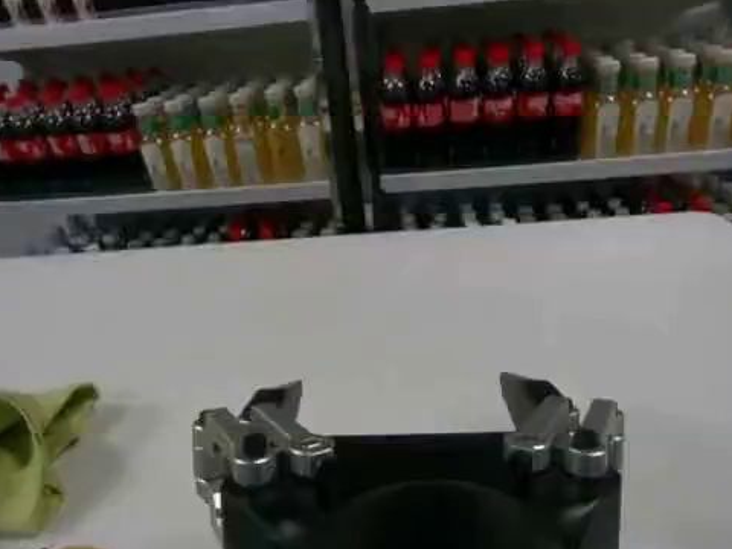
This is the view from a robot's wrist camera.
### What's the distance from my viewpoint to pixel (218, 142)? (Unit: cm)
113.8 cm

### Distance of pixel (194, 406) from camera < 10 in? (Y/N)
N

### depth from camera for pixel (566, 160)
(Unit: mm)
1051 mm

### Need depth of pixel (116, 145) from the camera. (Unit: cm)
116.7 cm

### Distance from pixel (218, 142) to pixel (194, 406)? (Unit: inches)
34.6 in

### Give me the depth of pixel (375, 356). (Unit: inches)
16.0 in

